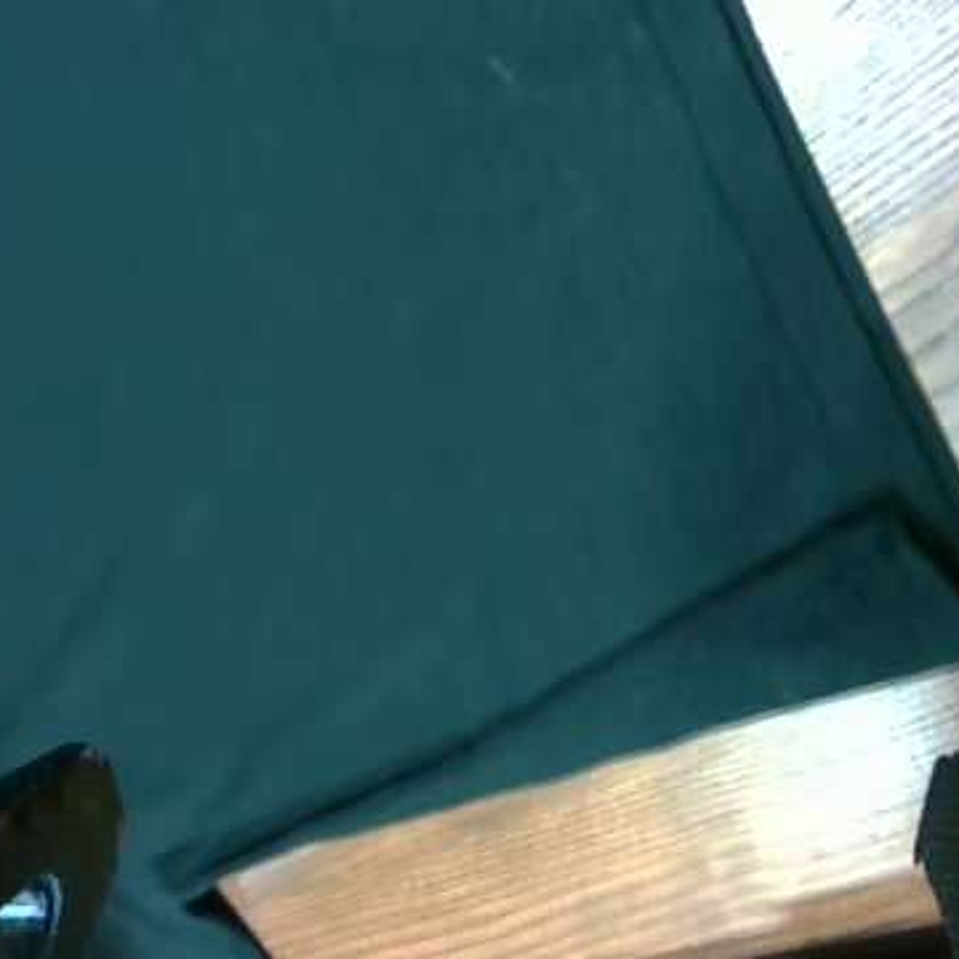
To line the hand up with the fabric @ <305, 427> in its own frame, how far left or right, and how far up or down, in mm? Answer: Left 74 millimetres, down 36 millimetres
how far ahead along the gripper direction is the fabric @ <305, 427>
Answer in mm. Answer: About 201 millimetres
